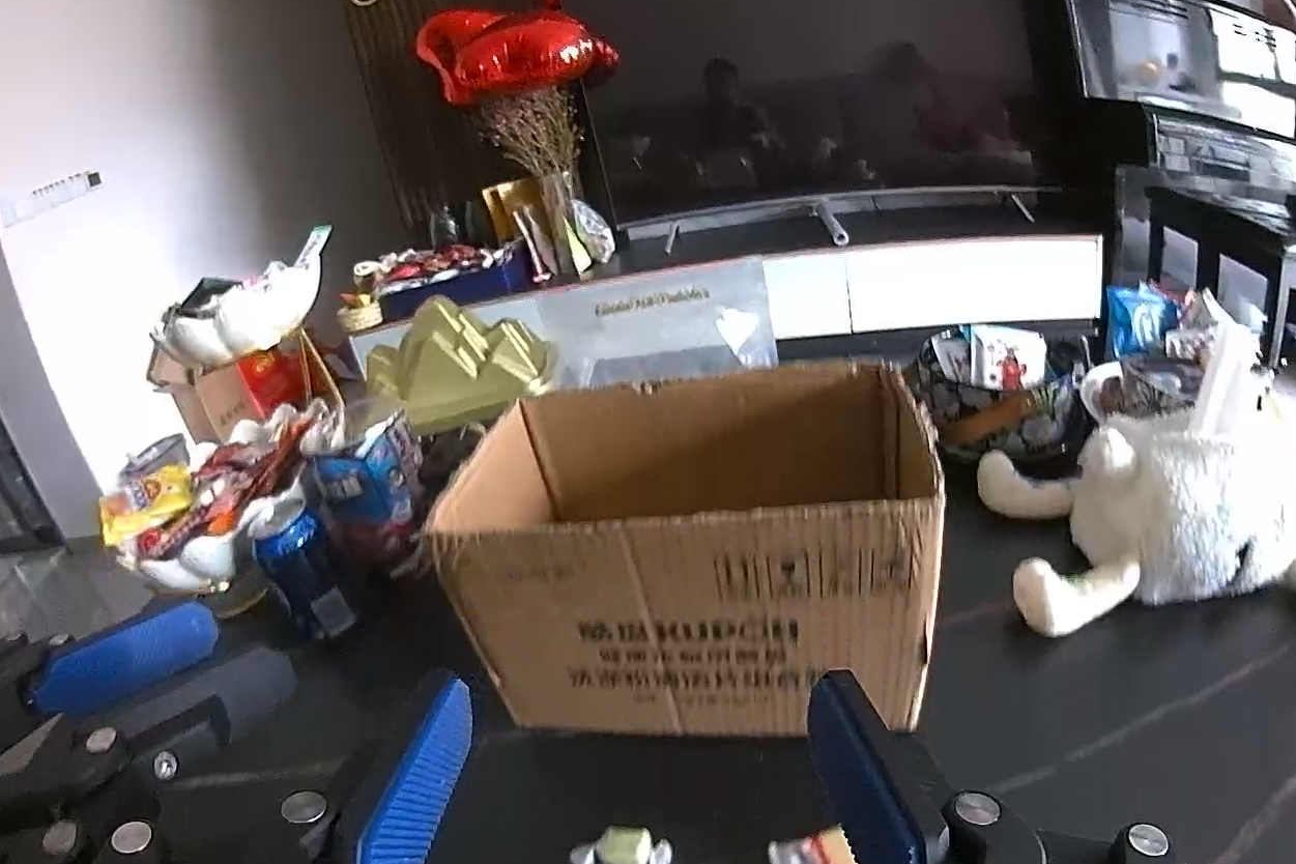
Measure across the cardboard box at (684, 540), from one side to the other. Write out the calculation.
Actual span: about 19.9 cm
Edge pixels: (684, 380), (684, 732)
Span in pixels = 732 - 380 = 352 px
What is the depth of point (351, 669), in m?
0.44
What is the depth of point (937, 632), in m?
0.36
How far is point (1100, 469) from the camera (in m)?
0.33
